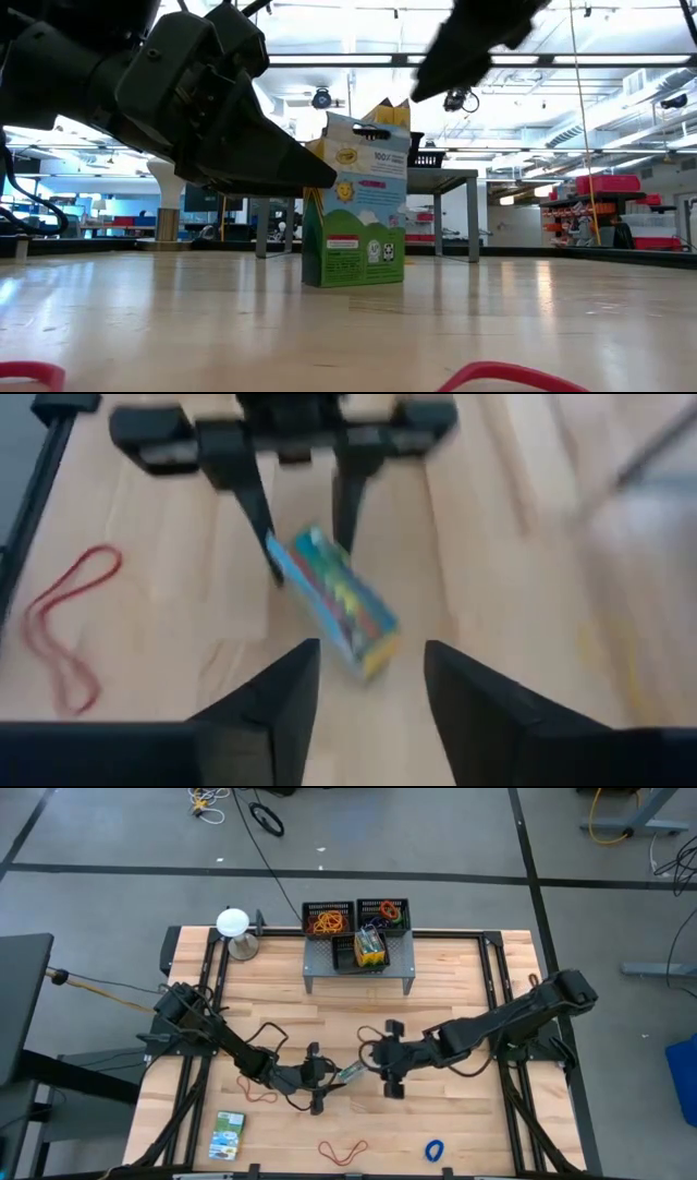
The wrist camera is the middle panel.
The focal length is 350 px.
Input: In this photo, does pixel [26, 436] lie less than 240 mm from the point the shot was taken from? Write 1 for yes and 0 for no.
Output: 0
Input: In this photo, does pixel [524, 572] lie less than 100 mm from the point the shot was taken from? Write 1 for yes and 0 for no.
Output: 0
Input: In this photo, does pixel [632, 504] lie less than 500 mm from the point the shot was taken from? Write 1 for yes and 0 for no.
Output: 1
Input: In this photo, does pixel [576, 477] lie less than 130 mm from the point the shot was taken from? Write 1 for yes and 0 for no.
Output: 0
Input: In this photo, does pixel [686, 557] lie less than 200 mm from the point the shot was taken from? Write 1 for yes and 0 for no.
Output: 0
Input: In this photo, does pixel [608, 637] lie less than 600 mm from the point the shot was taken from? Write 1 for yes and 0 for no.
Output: 1
